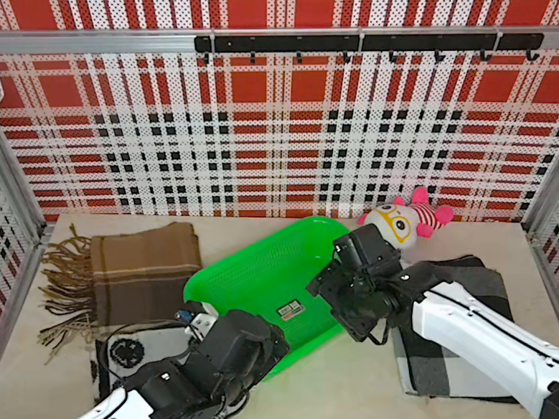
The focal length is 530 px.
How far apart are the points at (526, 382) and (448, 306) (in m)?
0.118
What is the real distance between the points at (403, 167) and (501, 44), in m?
0.337
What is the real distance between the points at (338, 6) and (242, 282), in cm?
52.3
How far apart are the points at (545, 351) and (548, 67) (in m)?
0.702
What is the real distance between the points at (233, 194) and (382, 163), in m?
0.348
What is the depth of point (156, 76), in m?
0.989
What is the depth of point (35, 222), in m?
1.242
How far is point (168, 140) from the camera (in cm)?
111.7
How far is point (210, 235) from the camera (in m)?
1.233
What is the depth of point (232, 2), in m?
0.884
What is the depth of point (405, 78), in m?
1.004
